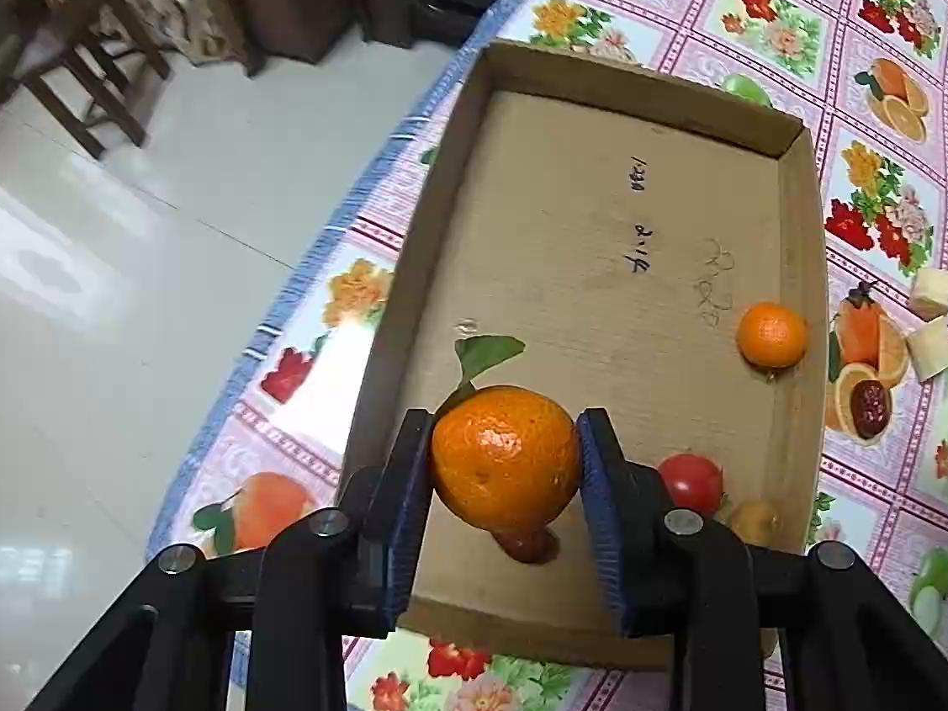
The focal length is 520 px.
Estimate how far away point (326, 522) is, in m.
0.081
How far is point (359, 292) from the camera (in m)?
0.268
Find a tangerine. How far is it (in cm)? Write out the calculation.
Location: (504, 450)
Edge pixels: (431, 459), (579, 459)
Size in pixels = 579 - 431 = 148 px
Actual size ≈ 3.1 cm
Distance = focal length * actual size / size in pixels = 520 * 3.1 / 148 = 10.9 cm
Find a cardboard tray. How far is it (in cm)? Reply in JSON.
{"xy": [564, 157], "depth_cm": 29.3}
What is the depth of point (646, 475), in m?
0.095
